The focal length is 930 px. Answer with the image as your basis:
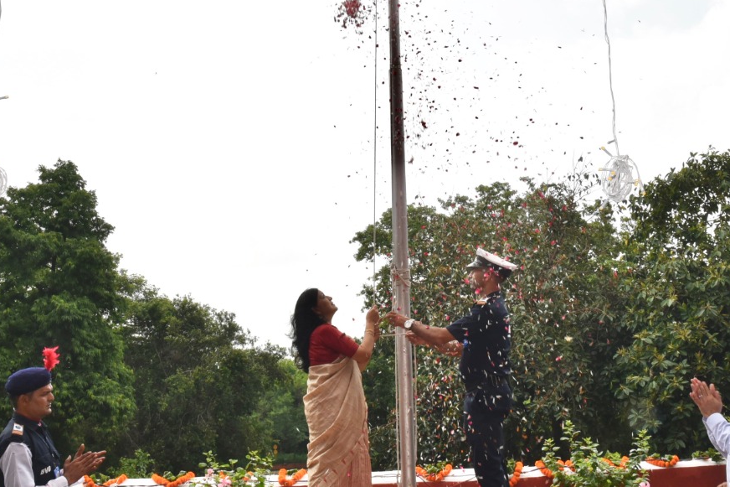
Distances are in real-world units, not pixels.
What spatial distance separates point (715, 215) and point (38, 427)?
34.4 ft

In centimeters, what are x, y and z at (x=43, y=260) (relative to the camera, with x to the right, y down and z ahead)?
(-684, 34, 1994)

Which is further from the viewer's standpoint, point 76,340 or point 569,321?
point 76,340

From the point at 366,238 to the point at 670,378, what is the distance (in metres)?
6.03

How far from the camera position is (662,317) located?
27.6 feet

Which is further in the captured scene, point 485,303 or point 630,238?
point 630,238

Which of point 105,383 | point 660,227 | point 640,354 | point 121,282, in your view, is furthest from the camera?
point 121,282

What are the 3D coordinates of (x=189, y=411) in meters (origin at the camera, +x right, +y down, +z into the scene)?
(-3.74, 3.57, 20.24)

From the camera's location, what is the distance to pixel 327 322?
16.6 feet

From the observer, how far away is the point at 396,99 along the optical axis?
17.4 ft

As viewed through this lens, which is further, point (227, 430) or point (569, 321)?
point (227, 430)

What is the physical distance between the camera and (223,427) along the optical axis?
66.1 ft

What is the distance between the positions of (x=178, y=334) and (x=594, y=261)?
13.1m

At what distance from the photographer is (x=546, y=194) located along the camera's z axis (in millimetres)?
11757

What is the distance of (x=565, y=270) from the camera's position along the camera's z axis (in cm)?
1015

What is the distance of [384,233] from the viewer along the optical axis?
1190 cm

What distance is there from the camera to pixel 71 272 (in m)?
19.9

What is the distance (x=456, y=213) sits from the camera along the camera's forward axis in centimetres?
1079

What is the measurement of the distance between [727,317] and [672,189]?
4860 millimetres

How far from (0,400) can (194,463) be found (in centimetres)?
406

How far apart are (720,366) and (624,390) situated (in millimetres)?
829

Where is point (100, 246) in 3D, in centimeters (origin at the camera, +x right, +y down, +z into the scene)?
(-567, 6, 2012)

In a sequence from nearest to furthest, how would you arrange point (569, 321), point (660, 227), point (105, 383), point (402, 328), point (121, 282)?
point (402, 328) < point (569, 321) < point (660, 227) < point (105, 383) < point (121, 282)
